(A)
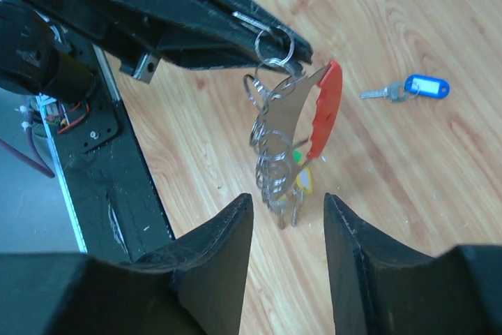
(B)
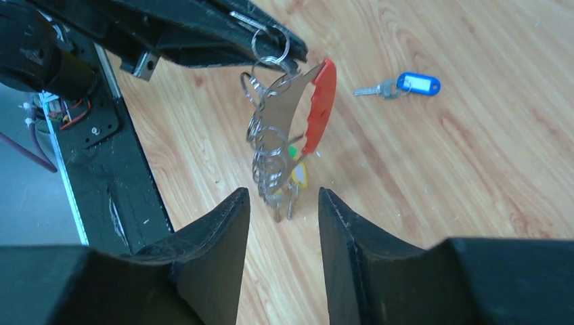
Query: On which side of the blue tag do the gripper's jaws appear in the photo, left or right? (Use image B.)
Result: left
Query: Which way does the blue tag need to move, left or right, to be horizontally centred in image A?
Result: left
